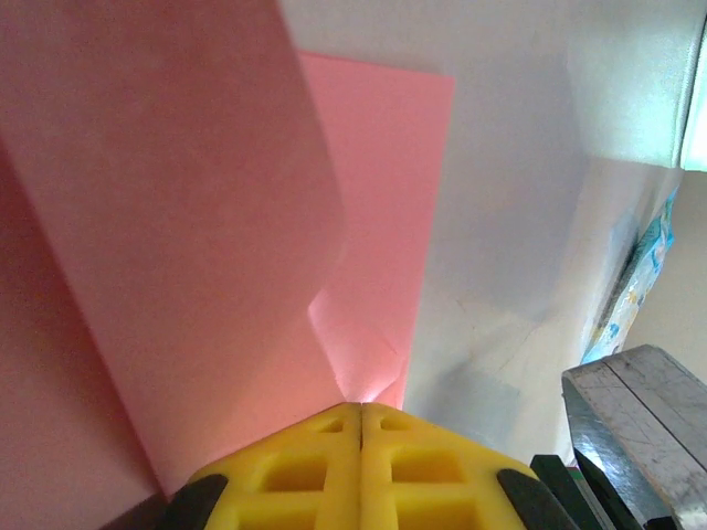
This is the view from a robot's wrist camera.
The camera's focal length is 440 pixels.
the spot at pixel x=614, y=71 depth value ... 17.1 cm
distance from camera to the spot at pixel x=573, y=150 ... 16.1 cm
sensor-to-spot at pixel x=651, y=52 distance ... 21.0 cm
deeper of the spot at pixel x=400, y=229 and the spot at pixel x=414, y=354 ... the spot at pixel x=414, y=354
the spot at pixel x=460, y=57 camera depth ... 8.6 cm
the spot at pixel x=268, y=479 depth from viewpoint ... 6.9 cm
